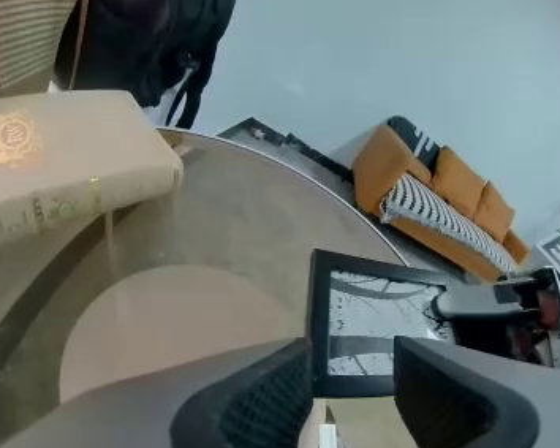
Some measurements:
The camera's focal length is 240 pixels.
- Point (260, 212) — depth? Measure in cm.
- 50.7 centimeters
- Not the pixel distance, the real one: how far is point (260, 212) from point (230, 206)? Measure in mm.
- 61 millimeters
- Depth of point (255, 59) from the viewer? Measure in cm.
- 149.4 centimeters
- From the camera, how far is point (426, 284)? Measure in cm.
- 17.5 centimeters
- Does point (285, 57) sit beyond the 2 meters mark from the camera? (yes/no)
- No
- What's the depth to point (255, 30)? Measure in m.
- 1.378 meters
